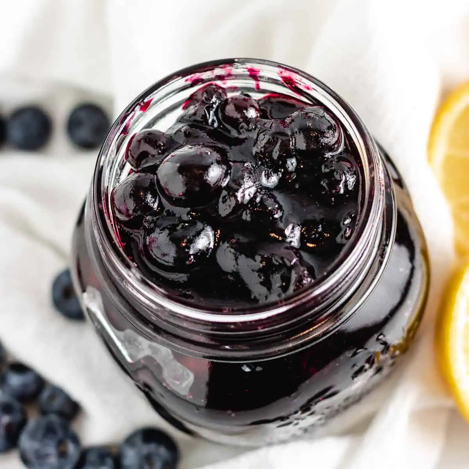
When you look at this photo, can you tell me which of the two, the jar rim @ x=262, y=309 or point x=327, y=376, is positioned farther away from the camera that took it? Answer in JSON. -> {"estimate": "point x=327, y=376"}
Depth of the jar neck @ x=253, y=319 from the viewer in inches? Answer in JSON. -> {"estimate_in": 7.3}
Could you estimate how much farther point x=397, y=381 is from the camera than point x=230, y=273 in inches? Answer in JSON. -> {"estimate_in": 2.7}
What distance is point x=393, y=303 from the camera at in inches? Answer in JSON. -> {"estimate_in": 8.6}
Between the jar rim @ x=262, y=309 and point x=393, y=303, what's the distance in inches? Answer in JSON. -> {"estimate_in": 1.9}
